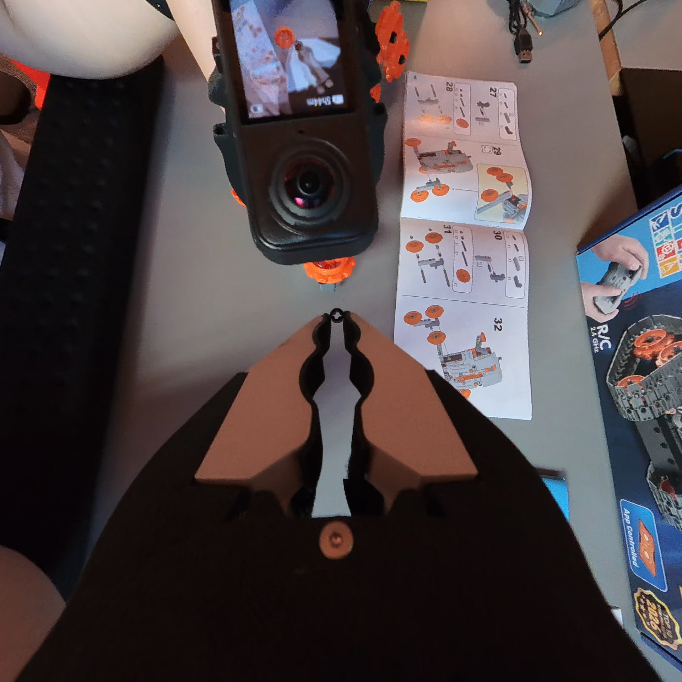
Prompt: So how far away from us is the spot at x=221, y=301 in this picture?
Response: 25.9 centimeters

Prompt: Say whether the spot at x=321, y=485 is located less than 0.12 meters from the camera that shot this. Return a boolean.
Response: False

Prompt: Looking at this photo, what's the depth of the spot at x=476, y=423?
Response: 7.7 centimeters

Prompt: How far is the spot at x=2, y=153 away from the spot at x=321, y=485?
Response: 41.9 centimeters

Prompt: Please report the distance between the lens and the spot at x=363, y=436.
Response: 7.3 centimeters

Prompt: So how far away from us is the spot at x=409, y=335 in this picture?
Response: 25.9 centimeters

